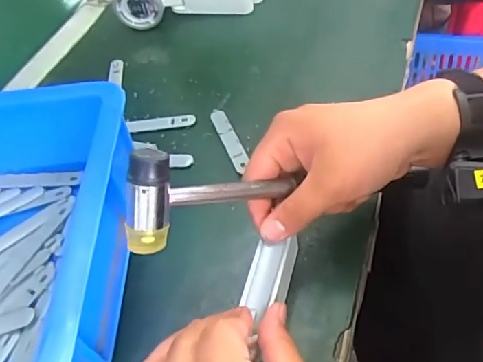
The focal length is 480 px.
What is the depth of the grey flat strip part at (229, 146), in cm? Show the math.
Endpoints: (214, 109), (244, 171)
Actual span ≈ 6.8 cm
Span in pixels = √((244 − 214)² + (171 − 109)²) = 69 px
Depth = focal length × actual span / span in pixels = 480 × 6.8 / 69 = 47.3 cm
